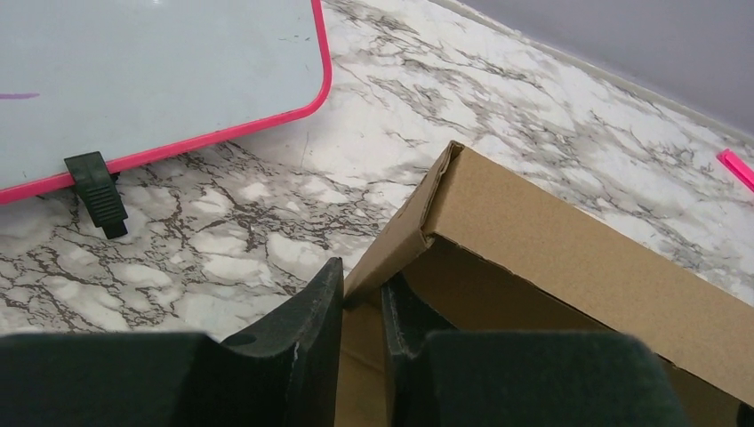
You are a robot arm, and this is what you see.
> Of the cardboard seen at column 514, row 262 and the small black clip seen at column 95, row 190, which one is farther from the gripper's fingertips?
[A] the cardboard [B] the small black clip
B
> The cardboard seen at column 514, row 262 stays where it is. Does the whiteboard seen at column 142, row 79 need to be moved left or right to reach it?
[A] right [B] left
A
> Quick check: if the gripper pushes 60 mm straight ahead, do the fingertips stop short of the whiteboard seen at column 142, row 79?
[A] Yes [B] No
A
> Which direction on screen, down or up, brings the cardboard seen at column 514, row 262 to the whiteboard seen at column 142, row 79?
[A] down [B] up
B
